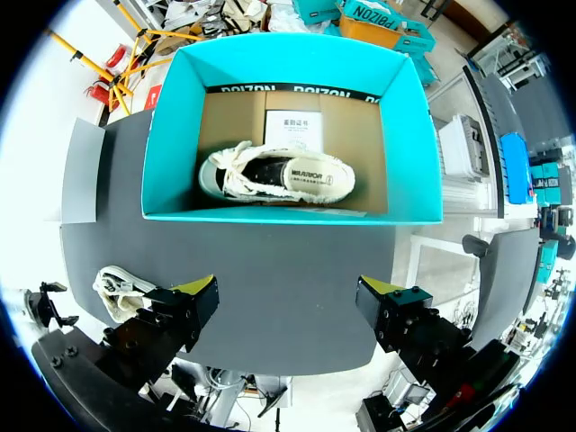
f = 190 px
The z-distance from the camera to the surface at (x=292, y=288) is 35.1 cm.
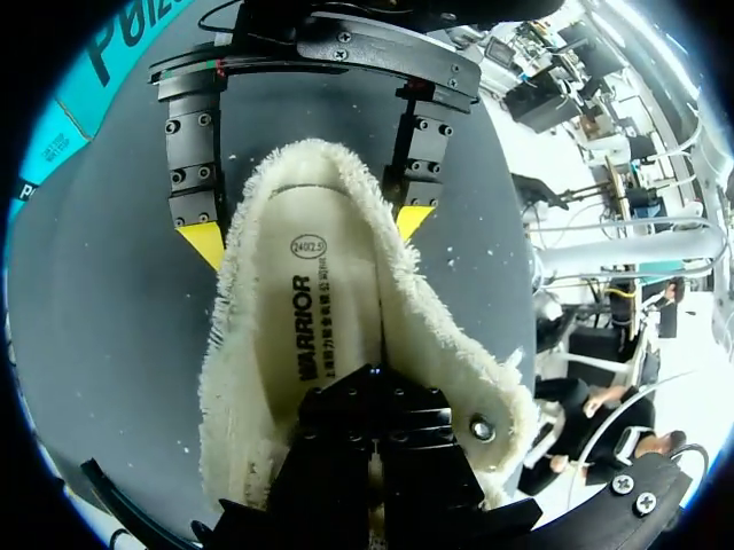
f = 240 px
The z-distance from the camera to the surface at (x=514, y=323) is 20.2 cm.
